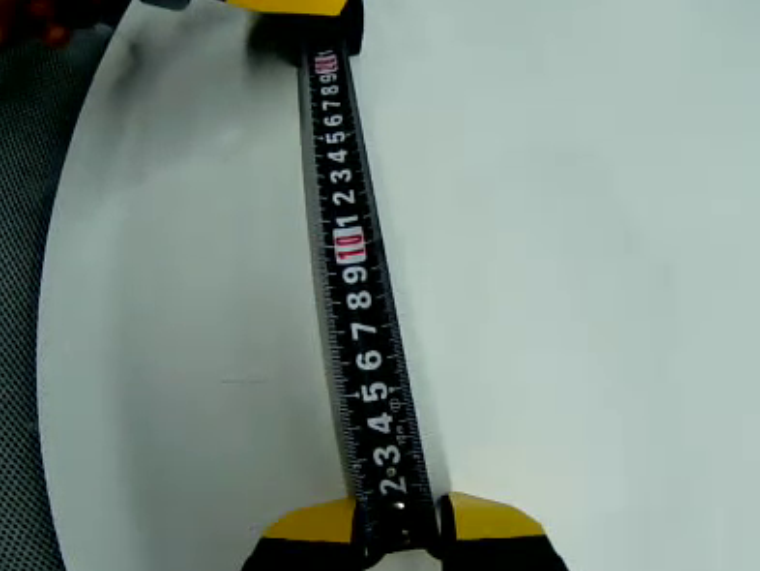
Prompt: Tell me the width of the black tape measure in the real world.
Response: roughly 2.2 cm

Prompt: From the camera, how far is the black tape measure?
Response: Close to 11.9 cm.

